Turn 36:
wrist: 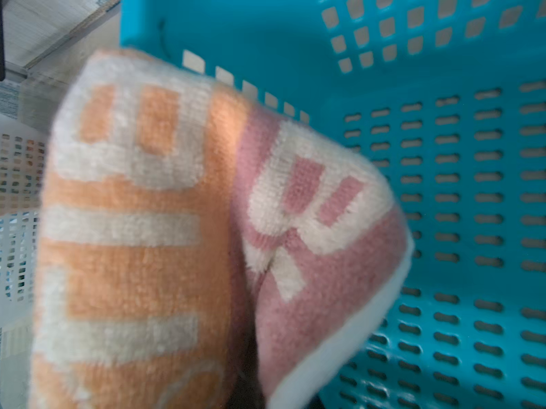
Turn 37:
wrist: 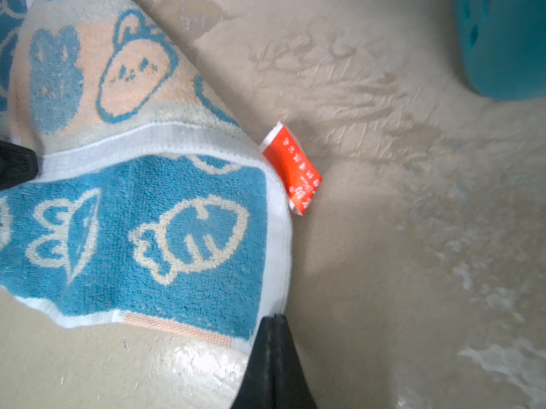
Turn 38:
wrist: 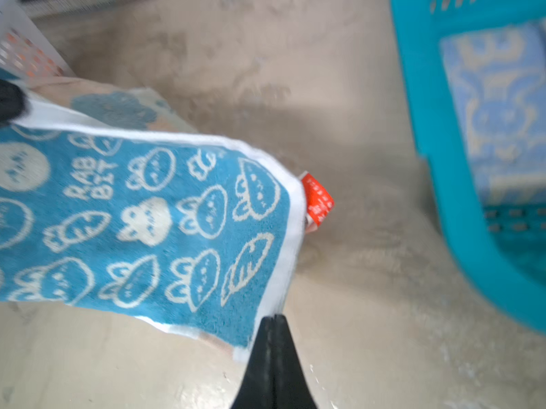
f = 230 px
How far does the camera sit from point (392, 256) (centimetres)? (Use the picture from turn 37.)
9.8
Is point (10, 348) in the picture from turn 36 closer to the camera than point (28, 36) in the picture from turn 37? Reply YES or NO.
NO
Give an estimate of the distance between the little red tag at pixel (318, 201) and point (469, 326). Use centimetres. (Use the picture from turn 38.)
13.8
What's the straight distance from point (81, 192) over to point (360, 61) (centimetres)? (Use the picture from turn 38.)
28.9
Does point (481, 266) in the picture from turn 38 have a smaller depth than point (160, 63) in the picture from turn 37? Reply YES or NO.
YES
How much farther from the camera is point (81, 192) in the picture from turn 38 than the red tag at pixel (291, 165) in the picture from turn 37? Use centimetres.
10.3
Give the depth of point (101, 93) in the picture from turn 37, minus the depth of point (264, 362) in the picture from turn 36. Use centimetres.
6.0
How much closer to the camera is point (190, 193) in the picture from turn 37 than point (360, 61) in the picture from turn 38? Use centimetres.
11.9
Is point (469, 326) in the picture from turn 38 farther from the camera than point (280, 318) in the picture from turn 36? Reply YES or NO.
YES
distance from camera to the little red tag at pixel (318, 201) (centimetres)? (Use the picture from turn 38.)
12.6
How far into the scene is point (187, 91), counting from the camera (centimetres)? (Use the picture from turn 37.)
11.0
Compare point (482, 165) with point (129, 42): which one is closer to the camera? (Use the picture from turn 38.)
point (482, 165)
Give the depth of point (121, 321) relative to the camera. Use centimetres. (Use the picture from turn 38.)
23.2
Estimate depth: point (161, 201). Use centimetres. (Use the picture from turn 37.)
11.5
